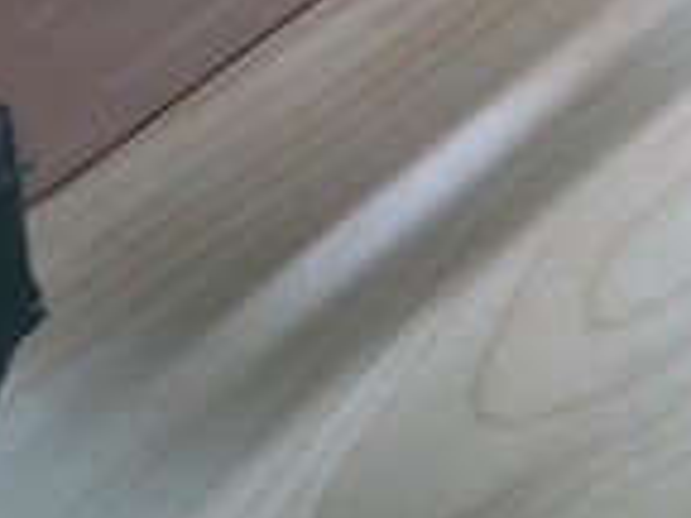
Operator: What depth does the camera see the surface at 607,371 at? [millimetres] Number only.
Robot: 153
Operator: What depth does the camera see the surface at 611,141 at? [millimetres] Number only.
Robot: 165
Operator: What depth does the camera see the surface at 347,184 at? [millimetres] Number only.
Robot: 166
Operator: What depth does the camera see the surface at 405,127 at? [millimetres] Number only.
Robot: 168
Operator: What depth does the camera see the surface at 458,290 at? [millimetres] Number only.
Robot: 159
